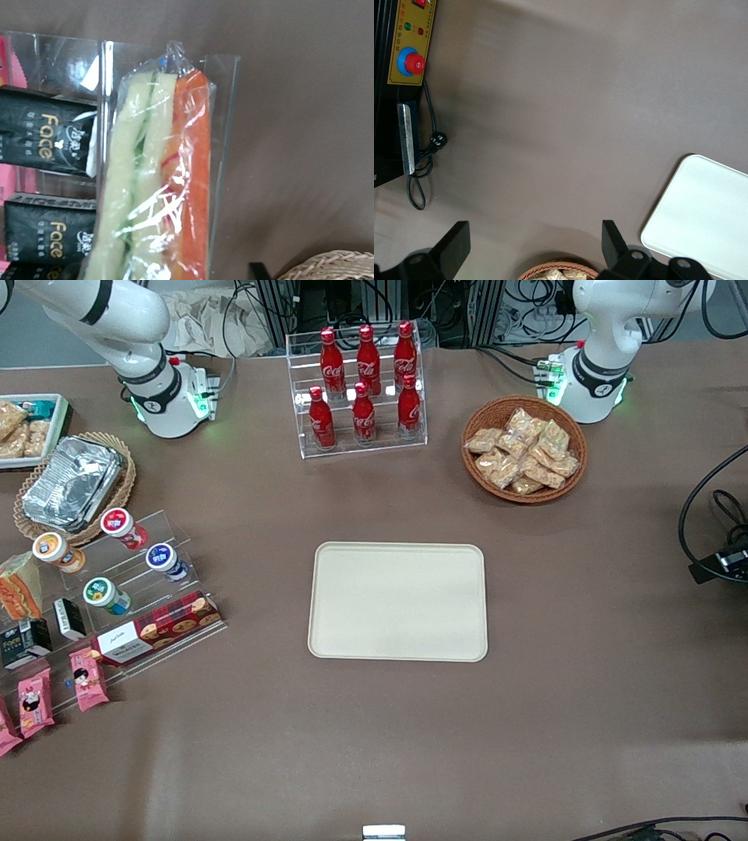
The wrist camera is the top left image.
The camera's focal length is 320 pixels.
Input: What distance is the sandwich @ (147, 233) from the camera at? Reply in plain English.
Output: Close to 0.129 metres.
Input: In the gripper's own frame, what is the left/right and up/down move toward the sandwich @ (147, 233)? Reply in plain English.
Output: Slide 0.007 metres to the left and 0.026 metres up.
